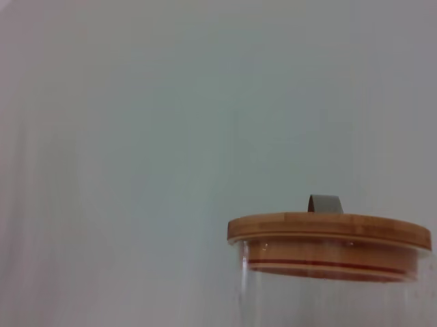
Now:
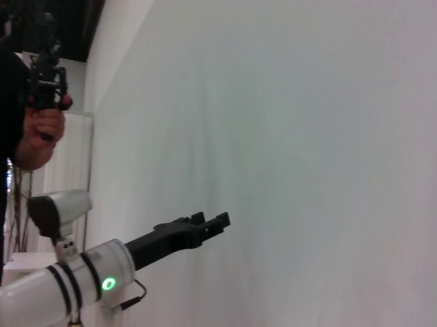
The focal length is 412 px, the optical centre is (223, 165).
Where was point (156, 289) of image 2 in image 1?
out of view
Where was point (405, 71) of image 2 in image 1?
[183, 170]
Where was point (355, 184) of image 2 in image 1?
[137, 257]
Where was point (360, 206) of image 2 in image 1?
[138, 277]
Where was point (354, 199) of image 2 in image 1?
[134, 271]
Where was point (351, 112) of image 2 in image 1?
[142, 194]
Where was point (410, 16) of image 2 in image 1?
[190, 129]
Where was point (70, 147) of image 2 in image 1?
out of view
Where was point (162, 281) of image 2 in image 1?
out of view
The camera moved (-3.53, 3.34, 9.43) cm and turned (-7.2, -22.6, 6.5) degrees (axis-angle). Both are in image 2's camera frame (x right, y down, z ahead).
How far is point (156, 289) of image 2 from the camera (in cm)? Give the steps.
In image 1: out of view, so can't triangulate
Depth ≈ 112.4 cm
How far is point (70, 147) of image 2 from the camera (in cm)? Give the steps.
In image 1: out of view, so can't triangulate
Depth ≈ 243.8 cm
